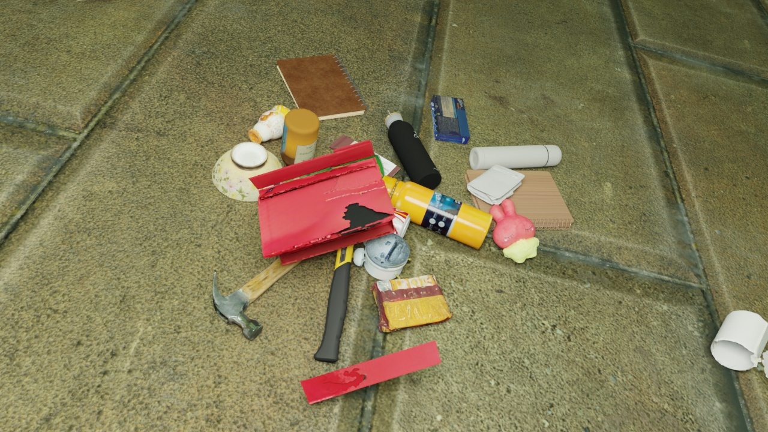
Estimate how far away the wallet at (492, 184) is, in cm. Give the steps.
Edge pixels: (477, 198), (516, 171)
Actual size across the view ≈ 10.3 cm
Size in pixels = √((516 − 477)² + (198 − 171)²) = 47 px
Focal length ≈ 550 px
Depth = focal length × actual size ÷ size in pixels = 550 × 10.3 ÷ 47 = 120.5 cm
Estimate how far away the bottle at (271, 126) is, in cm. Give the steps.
Edge pixels: (286, 107), (257, 143)
Actual size across the view ≈ 10.0 cm
Size in pixels = √((286 − 257)² + (143 − 107)²) = 46 px
Depth = focal length × actual size ÷ size in pixels = 550 × 10.0 ÷ 46 = 119.6 cm
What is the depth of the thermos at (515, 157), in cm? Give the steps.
Edge pixels: (469, 158), (562, 155)
Actual size across the view ≈ 21.8 cm
Size in pixels = √((562 − 469)² + (158 − 155)²) = 93 px
Depth = focal length × actual size ÷ size in pixels = 550 × 21.8 ÷ 93 = 128.9 cm
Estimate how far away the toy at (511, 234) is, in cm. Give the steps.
Edge pixels: (494, 204), (523, 262)
Actual size across the view ≈ 13.1 cm
Size in pixels = √((523 − 494)² + (262 − 204)²) = 65 px
Depth = focal length × actual size ÷ size in pixels = 550 × 13.1 ÷ 65 = 110.8 cm
